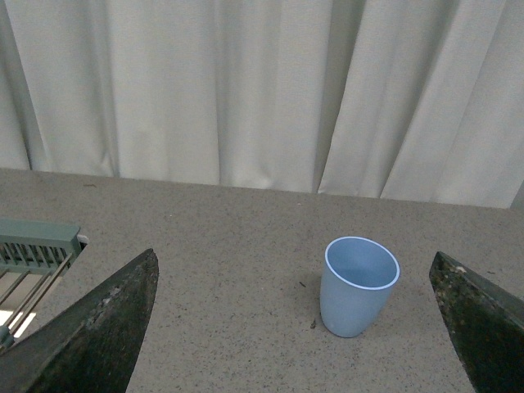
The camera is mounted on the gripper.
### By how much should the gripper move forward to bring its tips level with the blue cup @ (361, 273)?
0.223 metres

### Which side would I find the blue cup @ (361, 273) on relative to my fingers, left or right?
right

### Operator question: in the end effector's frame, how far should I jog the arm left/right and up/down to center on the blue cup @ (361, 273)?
right 0.112 metres and down 0.210 metres

